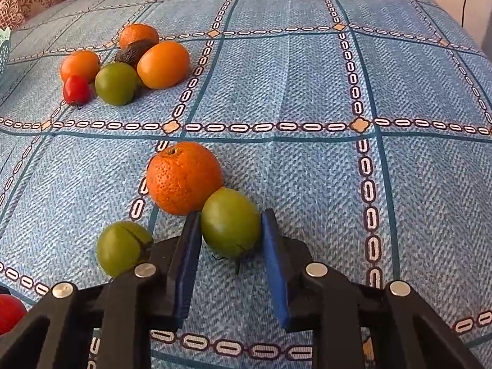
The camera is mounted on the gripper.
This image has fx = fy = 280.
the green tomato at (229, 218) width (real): 2.9 centimetres
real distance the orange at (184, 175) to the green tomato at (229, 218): 3.2 centimetres
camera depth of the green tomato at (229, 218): 11.4 centimetres
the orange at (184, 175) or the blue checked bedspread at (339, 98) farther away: The blue checked bedspread
